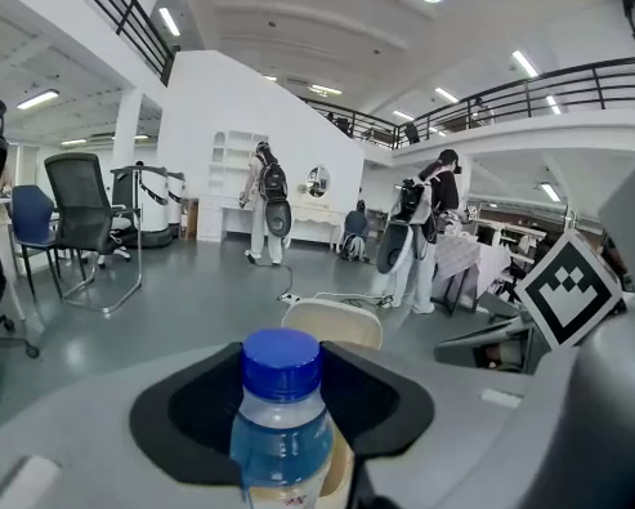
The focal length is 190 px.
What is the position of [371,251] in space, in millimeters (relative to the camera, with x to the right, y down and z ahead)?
(1232, -55, 4462)

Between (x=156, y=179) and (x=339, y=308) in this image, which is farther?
(x=156, y=179)

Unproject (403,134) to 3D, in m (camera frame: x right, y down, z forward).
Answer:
(2.912, -3.780, 5.602)

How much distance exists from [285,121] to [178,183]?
7.157 feet

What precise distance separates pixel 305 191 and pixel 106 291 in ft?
10.871

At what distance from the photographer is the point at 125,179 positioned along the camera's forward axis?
1.537 m

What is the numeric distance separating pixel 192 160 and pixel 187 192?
590 mm

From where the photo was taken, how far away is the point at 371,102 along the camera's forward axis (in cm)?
677.4

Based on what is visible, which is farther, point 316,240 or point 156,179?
point 316,240

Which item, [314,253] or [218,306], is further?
[314,253]

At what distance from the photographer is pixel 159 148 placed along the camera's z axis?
8.215 feet

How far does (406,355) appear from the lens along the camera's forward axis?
119.1 centimetres

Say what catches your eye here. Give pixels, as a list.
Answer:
- clear plastic bottle [281,440]

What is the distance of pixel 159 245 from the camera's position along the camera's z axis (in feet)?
6.623

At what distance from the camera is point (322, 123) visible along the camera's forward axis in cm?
332.3

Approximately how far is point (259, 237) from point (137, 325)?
172.4 cm

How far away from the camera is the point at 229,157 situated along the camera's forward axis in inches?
115.76

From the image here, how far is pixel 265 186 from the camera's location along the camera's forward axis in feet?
7.023
